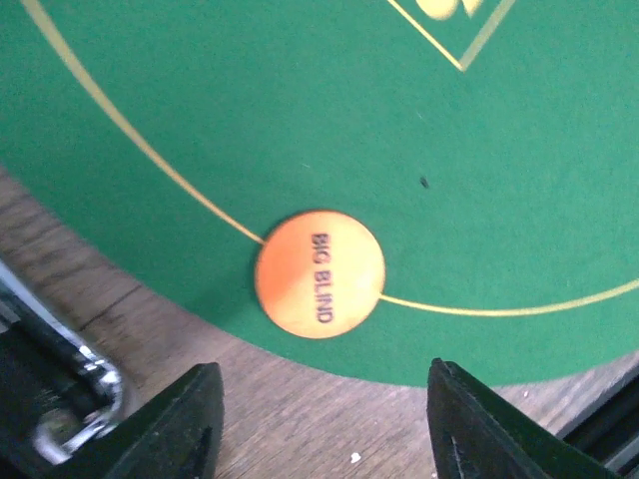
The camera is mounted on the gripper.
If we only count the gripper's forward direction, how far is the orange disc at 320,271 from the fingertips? The orange disc at 320,271 is 5.6 centimeters ahead.
